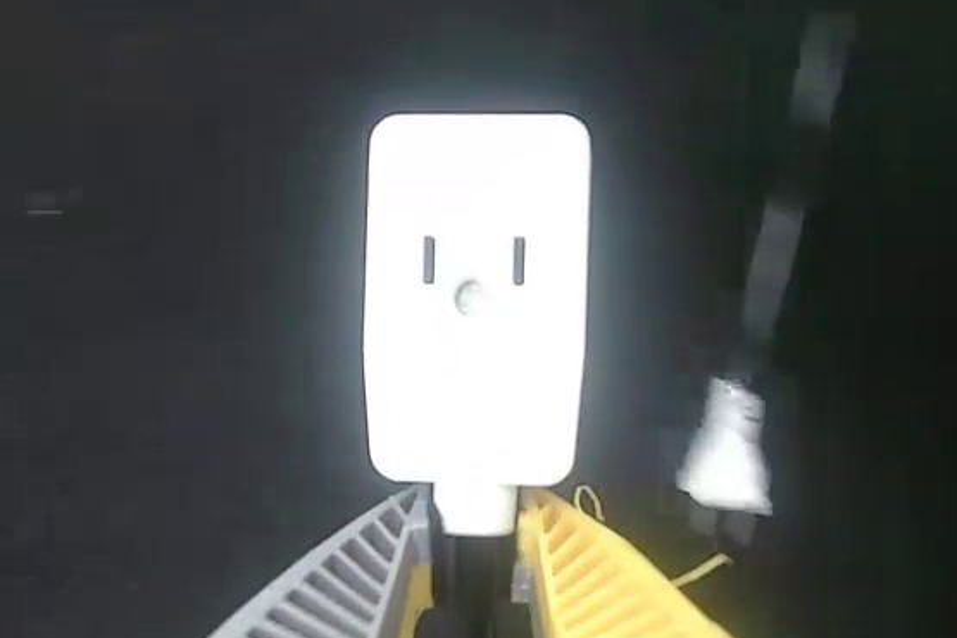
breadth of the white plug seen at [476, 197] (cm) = 3.2
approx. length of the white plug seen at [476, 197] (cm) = 6.3
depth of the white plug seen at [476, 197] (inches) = 4.5
